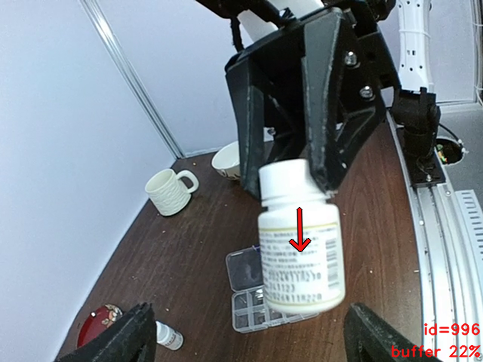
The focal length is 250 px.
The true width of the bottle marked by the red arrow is 1.3 inches.
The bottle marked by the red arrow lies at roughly 3.4 inches from the camera.
